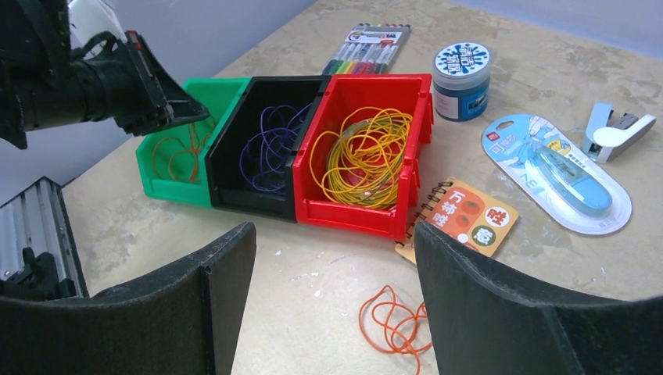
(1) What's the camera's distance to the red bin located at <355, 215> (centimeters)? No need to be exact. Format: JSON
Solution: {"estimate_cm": 34}
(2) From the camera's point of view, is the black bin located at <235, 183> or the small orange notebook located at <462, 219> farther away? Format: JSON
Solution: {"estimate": "black bin"}
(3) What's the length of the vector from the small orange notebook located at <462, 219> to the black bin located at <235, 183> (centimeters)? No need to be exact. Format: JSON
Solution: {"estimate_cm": 28}
